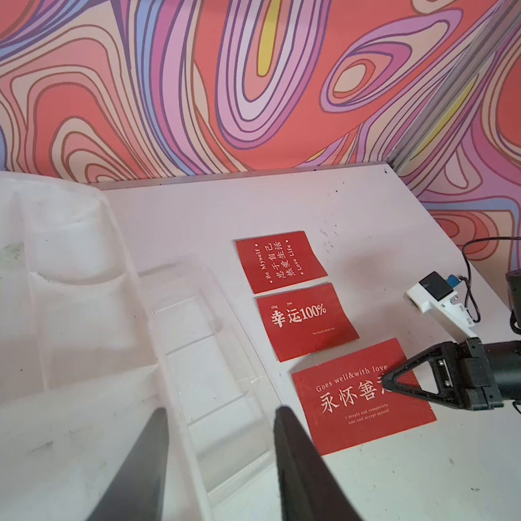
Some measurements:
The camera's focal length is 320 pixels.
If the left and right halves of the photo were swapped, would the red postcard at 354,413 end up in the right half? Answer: no
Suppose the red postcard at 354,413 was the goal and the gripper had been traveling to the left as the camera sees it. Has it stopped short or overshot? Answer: overshot
